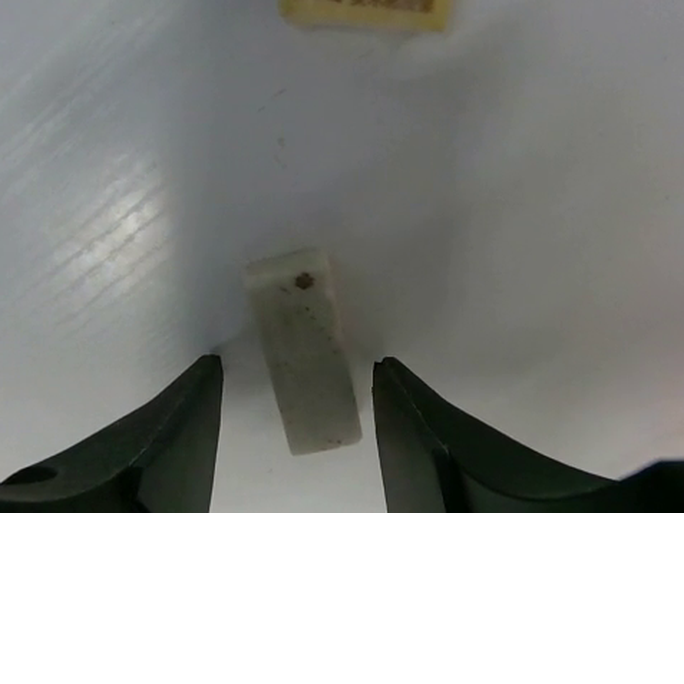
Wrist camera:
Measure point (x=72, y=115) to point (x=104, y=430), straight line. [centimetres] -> 7 centimeters
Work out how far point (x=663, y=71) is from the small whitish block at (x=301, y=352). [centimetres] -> 10 centimeters
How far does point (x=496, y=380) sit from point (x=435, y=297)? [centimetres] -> 3 centimeters
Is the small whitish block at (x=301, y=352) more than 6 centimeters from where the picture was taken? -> yes
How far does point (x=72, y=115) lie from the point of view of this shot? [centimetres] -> 12 centimeters
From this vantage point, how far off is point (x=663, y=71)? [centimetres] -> 13 centimeters
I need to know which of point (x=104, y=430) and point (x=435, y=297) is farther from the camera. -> point (x=435, y=297)
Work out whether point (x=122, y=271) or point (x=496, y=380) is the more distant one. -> point (x=496, y=380)
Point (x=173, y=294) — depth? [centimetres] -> 14 centimeters
